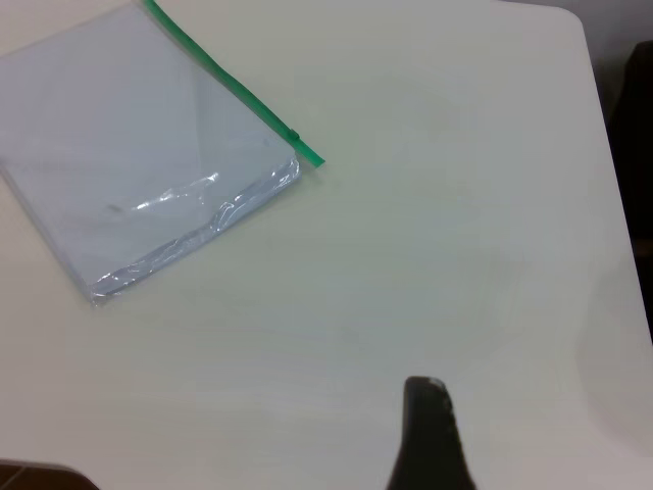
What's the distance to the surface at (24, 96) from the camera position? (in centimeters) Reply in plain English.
Estimated at 52.6 cm.

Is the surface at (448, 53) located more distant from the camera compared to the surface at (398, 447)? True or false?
true

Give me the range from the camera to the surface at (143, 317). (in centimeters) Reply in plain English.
45.1 cm from the camera.

